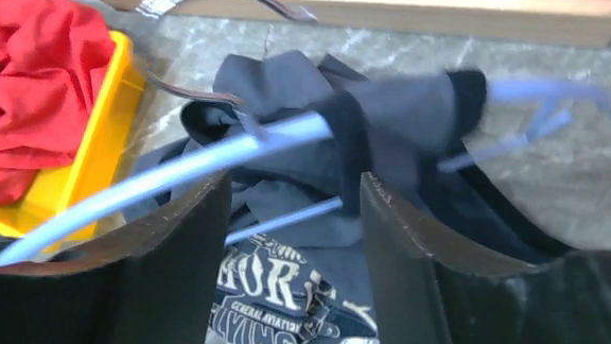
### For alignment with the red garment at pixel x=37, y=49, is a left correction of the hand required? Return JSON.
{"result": true}

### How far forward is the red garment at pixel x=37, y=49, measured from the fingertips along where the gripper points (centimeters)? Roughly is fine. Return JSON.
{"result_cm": 28}

